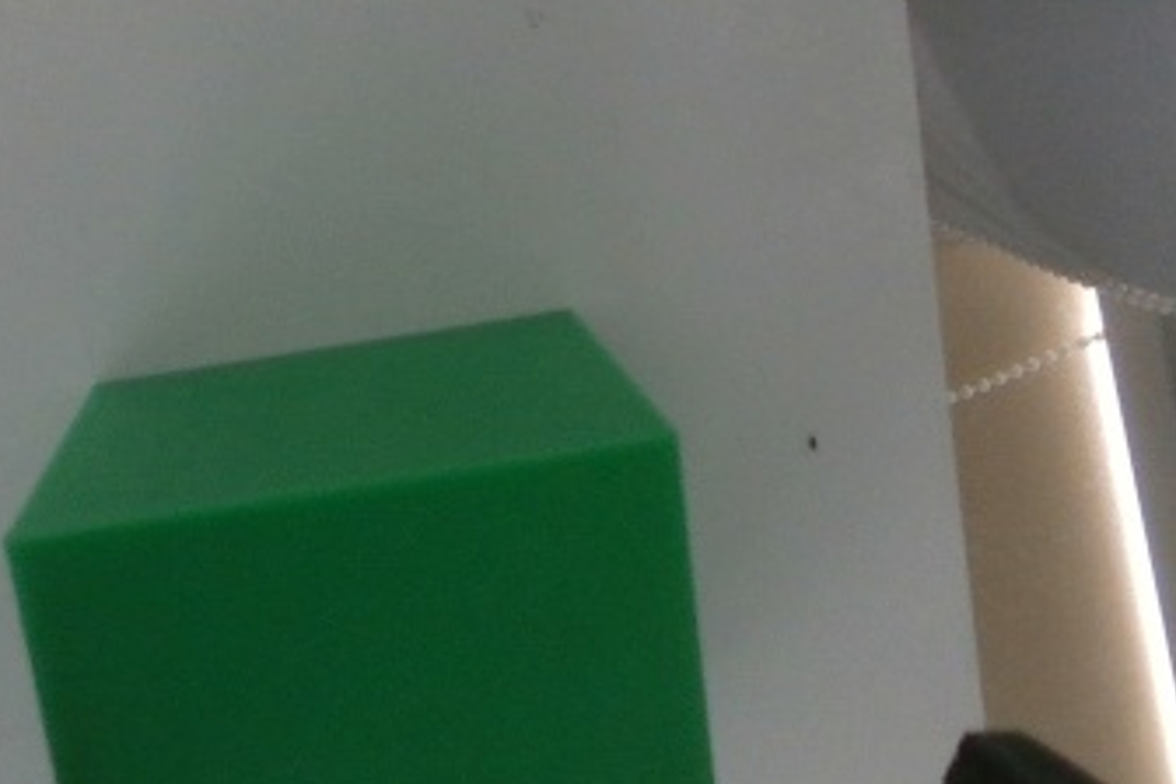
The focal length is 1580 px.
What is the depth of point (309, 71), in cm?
16.0
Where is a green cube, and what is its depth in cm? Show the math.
Position in the image: (369, 684)
Endpoints: (54, 755), (699, 663)
Size in pixels = √((699 − 54)² + (755 − 663)²) = 652 px
True size ≈ 4.9 cm
Distance = focal length × true size ÷ size in pixels = 1580 × 4.9 ÷ 652 = 11.9 cm
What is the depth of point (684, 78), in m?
0.16
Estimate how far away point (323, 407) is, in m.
0.14
